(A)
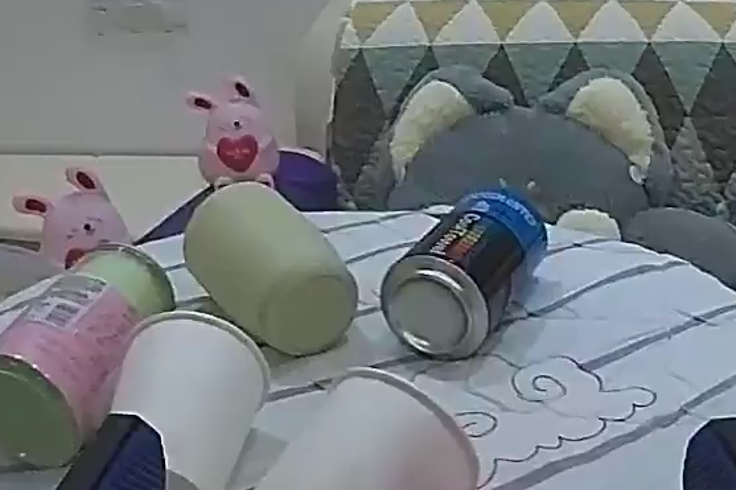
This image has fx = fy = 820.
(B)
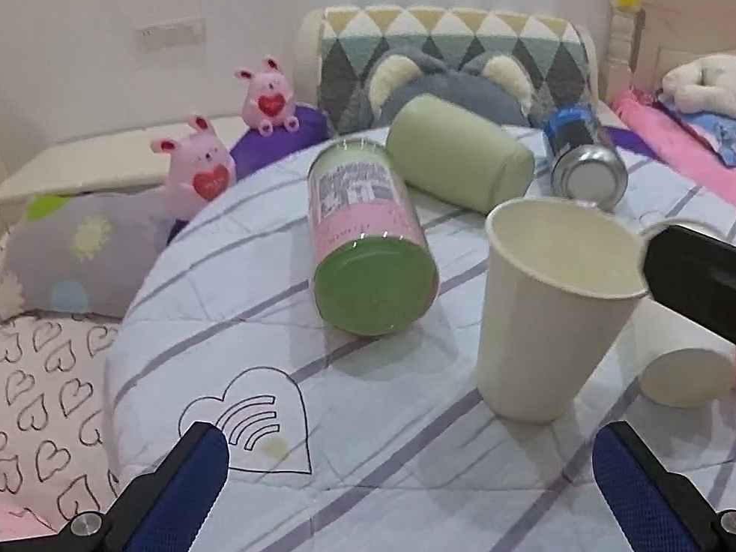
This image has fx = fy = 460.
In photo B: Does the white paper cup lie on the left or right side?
Right.
